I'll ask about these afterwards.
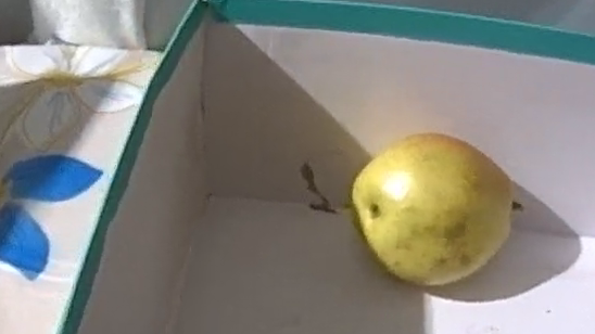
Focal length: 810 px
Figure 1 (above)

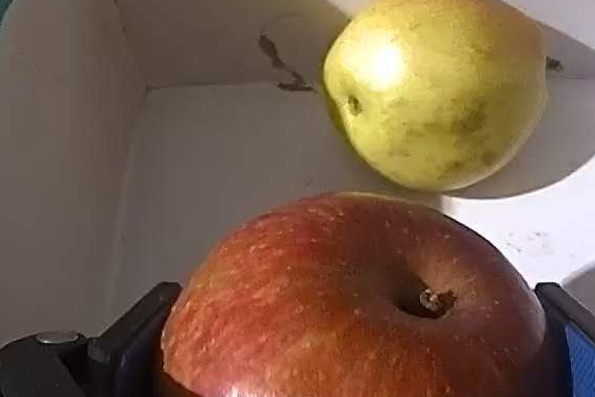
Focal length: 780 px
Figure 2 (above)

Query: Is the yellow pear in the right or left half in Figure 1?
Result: right
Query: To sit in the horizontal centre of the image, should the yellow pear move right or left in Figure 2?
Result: left
